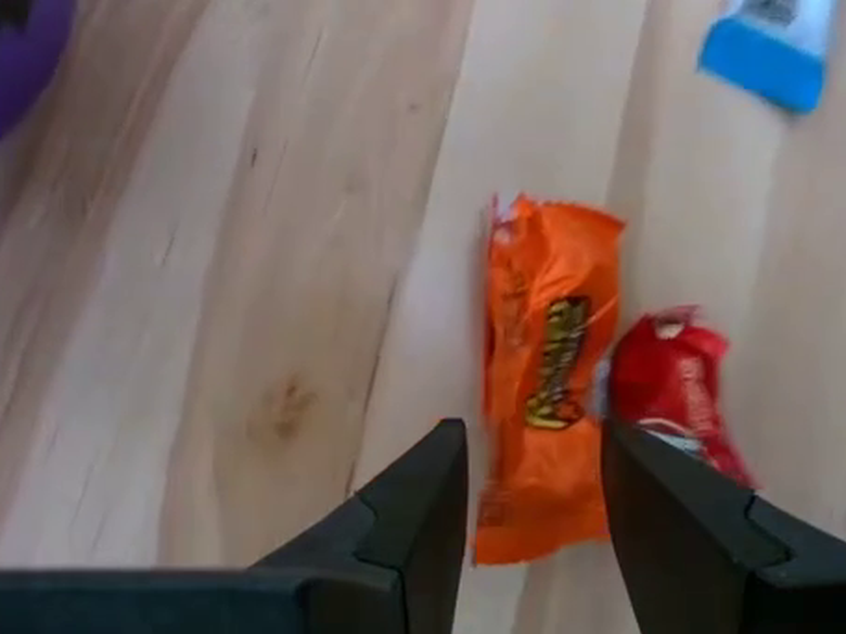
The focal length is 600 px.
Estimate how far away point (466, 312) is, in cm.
14.2
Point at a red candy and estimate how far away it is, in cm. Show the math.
Position in the image: (672, 380)
Opposite edges: (610, 417), (721, 396)
Size in pixels = sqrt((721 - 610)^2 + (417 - 396)^2) = 113 px
Real size: about 2.5 cm
Distance = focal length * real size / size in pixels = 600 * 2.5 / 113 = 13.3 cm
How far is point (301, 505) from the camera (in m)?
0.13
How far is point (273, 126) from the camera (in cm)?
13.3
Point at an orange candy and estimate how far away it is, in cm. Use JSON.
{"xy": [548, 408], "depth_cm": 12.8}
